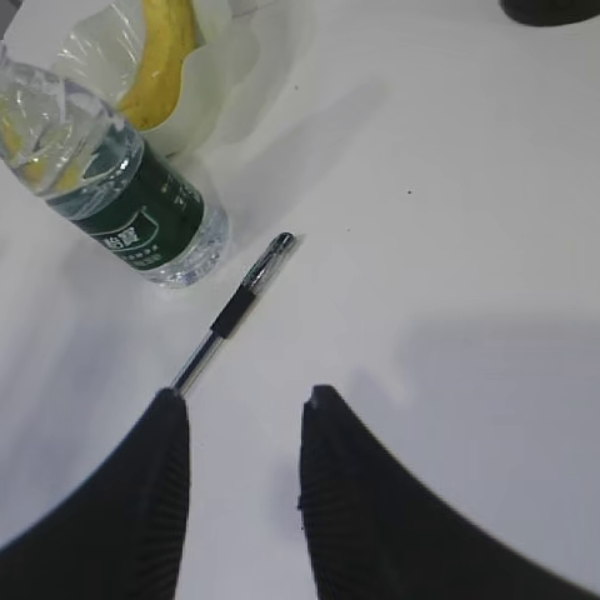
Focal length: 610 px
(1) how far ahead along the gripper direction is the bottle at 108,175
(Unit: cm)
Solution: 20.1 centimeters
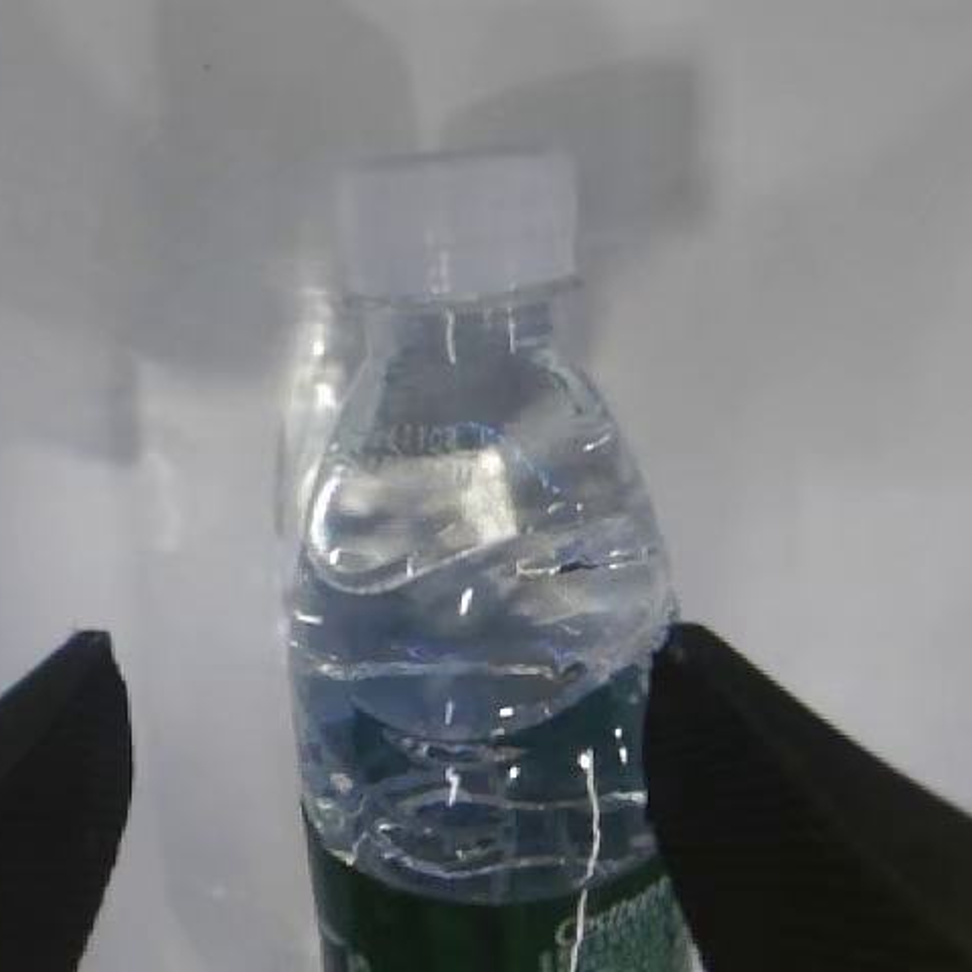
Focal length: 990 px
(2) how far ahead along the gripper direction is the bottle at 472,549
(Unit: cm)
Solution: 1.6 centimeters
